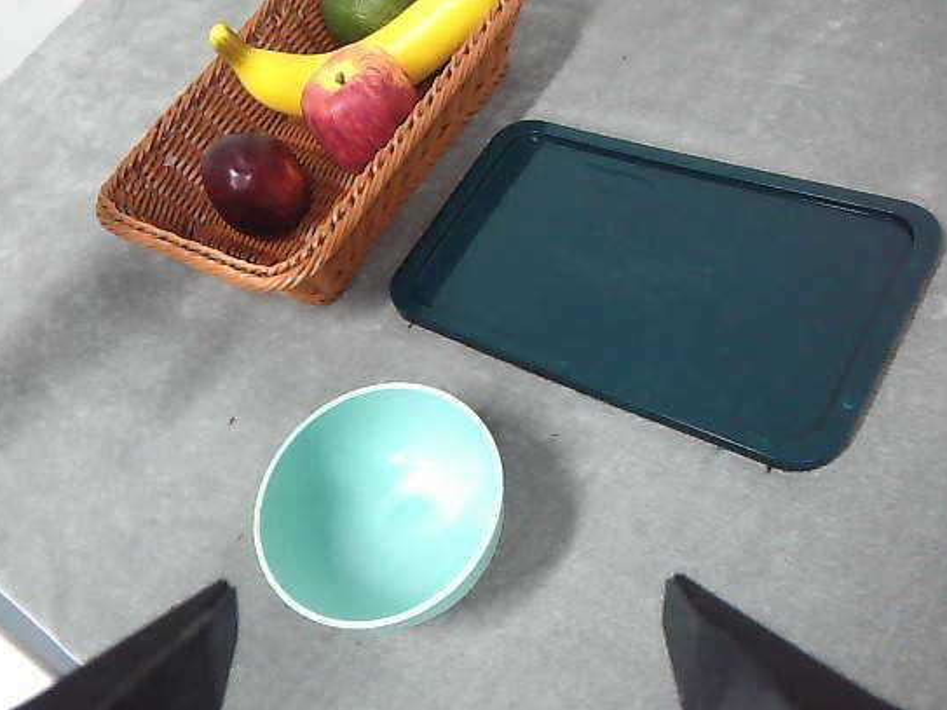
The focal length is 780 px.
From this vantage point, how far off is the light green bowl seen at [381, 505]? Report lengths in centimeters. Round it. Approx. 42 centimeters
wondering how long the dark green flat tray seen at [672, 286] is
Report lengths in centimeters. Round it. Approx. 27 centimeters
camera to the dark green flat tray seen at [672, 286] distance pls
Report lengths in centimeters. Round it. Approx. 43 centimeters
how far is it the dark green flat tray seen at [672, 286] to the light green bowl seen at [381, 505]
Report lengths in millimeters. Approx. 197 millimeters
